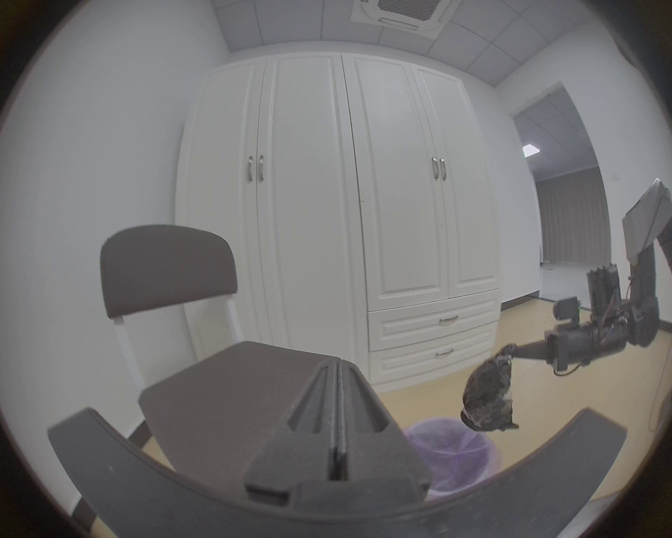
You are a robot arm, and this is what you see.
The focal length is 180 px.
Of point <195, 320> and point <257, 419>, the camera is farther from point <195, 320>.
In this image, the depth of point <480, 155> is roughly seventy-one centimetres.
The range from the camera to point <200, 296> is forty-three centimetres.
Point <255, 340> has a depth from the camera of sixty-nine centimetres.
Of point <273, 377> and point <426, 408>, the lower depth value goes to point <273, 377>.
